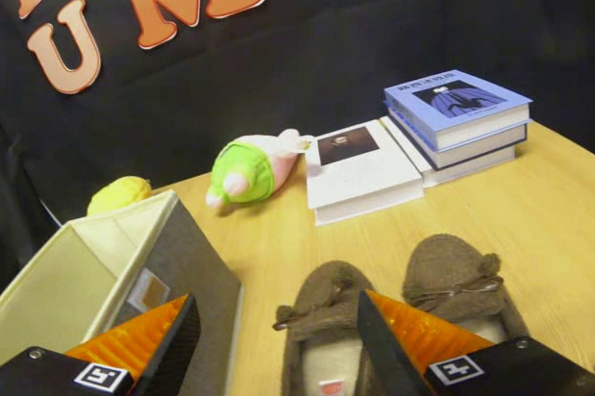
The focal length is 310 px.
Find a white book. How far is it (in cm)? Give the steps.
Pixel: (361, 172)
Endpoints: (307, 184), (407, 156)
Span in the image = √((407 - 307)² + (184 - 156)²) = 104 px
True span ≈ 16.0 cm
Depth = focal length × true span / span in the image = 310 × 16.0 / 104 = 47.7 cm
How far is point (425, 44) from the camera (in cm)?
67.6
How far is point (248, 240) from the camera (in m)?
0.448
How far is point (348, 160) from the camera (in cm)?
50.2
